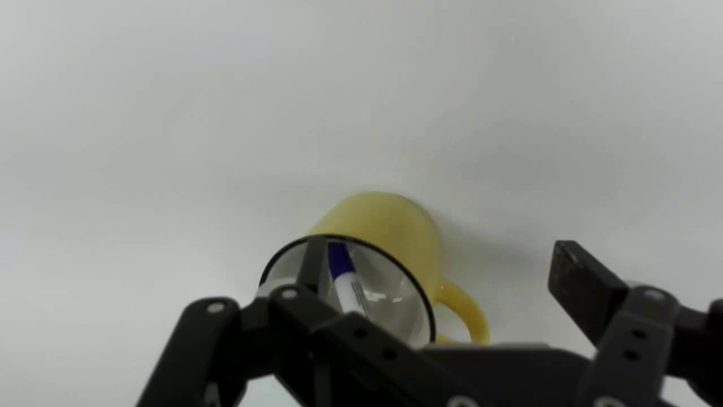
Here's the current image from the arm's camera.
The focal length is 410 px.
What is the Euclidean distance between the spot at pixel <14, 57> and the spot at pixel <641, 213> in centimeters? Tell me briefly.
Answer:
approx 44.6 cm
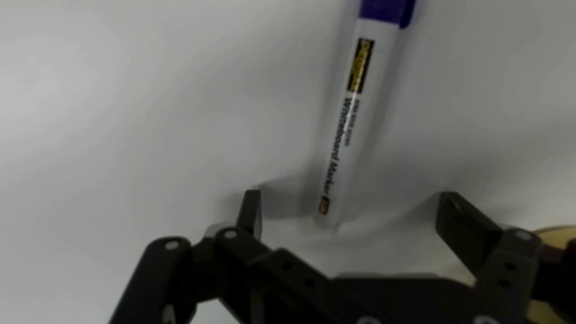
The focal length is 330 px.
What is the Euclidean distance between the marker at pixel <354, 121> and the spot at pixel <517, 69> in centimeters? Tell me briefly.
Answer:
approx 7.0 cm
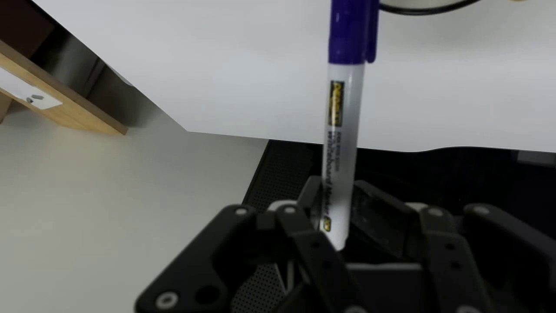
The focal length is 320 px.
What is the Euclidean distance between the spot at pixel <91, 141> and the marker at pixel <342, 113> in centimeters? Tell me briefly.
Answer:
approx 143.5 cm
